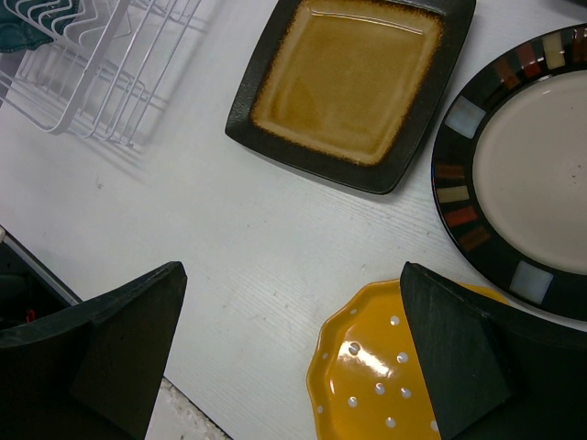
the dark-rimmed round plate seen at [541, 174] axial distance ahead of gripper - 0.13 m
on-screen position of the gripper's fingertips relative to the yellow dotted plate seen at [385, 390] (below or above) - above
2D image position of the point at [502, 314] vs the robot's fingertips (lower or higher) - lower
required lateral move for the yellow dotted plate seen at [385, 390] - right
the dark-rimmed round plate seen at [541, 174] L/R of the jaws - right
